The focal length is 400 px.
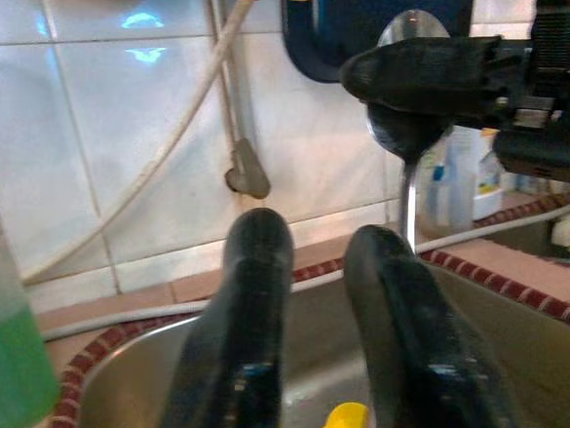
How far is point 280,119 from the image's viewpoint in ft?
1.590

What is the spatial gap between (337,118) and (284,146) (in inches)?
3.35

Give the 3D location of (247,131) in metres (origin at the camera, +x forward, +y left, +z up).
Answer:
(0.464, 0.045, 0.097)

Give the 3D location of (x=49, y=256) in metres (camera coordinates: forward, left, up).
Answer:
(0.413, 0.247, -0.045)

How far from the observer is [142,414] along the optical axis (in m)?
0.375

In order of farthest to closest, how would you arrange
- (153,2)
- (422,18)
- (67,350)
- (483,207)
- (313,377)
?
(483,207)
(313,377)
(153,2)
(67,350)
(422,18)

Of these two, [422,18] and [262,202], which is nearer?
[422,18]

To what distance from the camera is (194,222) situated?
1.530 feet

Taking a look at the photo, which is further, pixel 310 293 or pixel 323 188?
pixel 323 188

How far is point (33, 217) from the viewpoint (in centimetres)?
40.0

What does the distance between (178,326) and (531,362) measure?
0.343 metres

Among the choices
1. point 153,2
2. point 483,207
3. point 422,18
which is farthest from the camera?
point 483,207

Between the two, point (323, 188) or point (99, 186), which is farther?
point (323, 188)

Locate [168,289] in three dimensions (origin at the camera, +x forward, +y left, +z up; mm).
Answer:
(452, 134, -86)

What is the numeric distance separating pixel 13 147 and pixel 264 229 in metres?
0.396

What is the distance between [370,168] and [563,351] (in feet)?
1.024

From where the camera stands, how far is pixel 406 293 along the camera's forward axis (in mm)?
70

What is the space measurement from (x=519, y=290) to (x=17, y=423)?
42.8cm

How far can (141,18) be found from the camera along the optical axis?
40.9 centimetres

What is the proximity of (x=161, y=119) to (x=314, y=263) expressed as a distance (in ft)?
0.791

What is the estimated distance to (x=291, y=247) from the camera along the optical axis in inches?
3.71

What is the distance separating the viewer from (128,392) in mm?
362

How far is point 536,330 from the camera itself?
354 mm
